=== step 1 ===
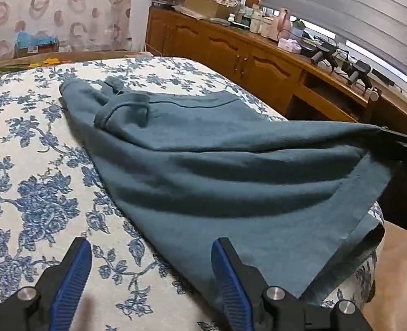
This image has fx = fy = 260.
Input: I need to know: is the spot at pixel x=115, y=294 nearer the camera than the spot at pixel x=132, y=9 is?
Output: Yes
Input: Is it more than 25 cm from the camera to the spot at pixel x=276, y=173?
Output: No
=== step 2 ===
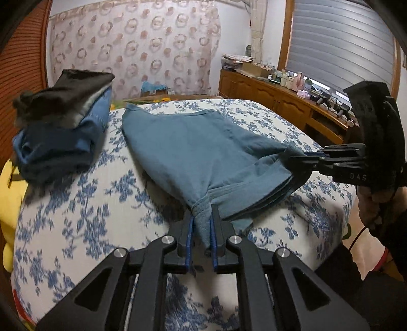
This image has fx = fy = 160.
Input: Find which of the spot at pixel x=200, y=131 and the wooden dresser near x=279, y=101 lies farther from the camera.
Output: Seen from the camera, of the spot at pixel x=200, y=131 and the wooden dresser near x=279, y=101 the further one is the wooden dresser near x=279, y=101.
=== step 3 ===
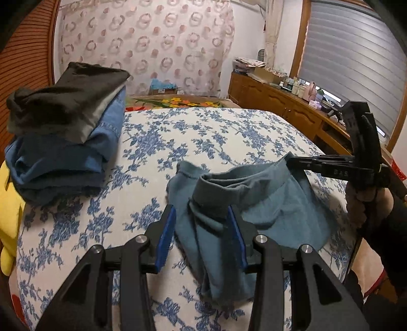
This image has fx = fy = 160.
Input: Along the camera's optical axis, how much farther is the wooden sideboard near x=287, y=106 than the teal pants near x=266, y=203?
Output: From the camera, the wooden sideboard near x=287, y=106 is more distant than the teal pants near x=266, y=203 by 112.6 cm.
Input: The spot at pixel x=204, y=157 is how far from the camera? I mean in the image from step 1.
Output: From the lens, the spot at pixel x=204, y=157 is about 17.6 cm away.
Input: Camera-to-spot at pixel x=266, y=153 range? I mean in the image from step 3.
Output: The spot at pixel x=266, y=153 sits 29.0 cm from the camera.
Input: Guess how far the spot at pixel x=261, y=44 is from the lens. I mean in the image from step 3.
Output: As far as I can tell, the spot at pixel x=261, y=44 is 173.6 cm from the camera.
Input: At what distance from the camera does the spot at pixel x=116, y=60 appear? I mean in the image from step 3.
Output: From where the picture was taken, the spot at pixel x=116, y=60 is about 131.4 cm away.
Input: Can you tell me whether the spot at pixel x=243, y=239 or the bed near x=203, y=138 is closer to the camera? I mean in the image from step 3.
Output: Between the spot at pixel x=243, y=239 and the bed near x=203, y=138, the one more in the foreground is the spot at pixel x=243, y=239.
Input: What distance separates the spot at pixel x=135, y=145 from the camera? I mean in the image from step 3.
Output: The spot at pixel x=135, y=145 has a depth from the camera of 24.9 cm.
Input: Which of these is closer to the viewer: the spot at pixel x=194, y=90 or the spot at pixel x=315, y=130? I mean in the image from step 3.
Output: Between the spot at pixel x=194, y=90 and the spot at pixel x=315, y=130, the one that comes first in depth is the spot at pixel x=315, y=130.
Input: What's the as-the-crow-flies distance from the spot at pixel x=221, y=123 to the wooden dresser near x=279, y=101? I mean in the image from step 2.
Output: The distance from the spot at pixel x=221, y=123 to the wooden dresser near x=279, y=101 is 135.1 cm.
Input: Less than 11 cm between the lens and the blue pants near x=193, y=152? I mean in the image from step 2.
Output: No
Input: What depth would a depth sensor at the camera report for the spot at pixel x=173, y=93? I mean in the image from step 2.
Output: The spot at pixel x=173, y=93 appears at a camera distance of 196.2 cm.
